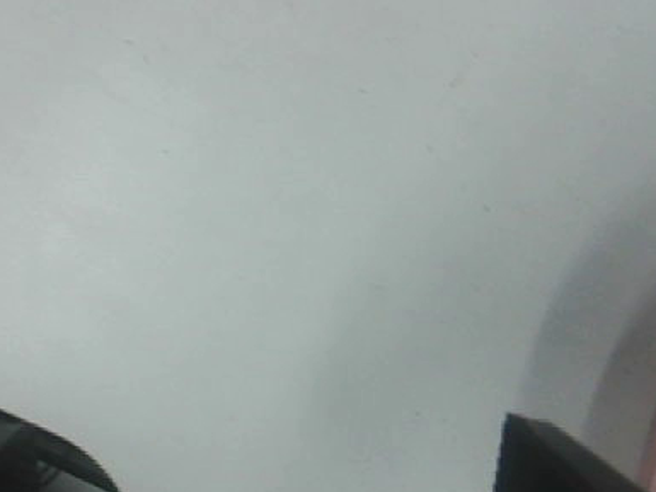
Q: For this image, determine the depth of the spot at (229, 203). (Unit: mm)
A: 284 mm
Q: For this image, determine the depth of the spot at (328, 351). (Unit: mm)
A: 286 mm
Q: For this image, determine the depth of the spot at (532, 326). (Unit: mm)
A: 288 mm
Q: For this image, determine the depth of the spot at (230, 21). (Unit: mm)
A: 283 mm
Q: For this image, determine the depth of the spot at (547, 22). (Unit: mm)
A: 287 mm
